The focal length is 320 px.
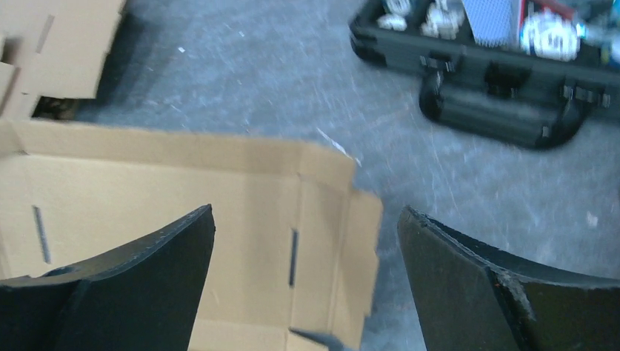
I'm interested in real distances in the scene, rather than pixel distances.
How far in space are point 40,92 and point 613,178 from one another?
0.633m

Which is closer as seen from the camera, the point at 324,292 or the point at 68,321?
the point at 68,321

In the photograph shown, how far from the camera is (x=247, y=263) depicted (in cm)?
24.6

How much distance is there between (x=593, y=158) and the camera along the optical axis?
28.5 cm

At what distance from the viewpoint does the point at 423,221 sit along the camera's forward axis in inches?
4.69

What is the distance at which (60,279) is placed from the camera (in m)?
0.065

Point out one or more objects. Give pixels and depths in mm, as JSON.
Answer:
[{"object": "case", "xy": [485, 93], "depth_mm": 323}]

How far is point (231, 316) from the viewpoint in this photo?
0.857ft

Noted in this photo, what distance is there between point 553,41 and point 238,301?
35.4 centimetres

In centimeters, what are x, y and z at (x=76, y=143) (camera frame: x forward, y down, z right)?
(21.8, -2.2, -16.1)

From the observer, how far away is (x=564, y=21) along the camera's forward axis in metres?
0.287

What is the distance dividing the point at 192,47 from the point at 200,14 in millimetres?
77

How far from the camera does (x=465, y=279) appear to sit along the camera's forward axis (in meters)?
0.085

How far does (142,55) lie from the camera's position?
499mm

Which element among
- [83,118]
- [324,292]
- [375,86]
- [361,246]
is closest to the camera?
[361,246]

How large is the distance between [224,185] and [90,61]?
0.323 m

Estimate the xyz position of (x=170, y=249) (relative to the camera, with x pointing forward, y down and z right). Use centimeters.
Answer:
(10.1, 2.4, -4.4)

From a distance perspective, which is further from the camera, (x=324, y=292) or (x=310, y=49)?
(x=310, y=49)
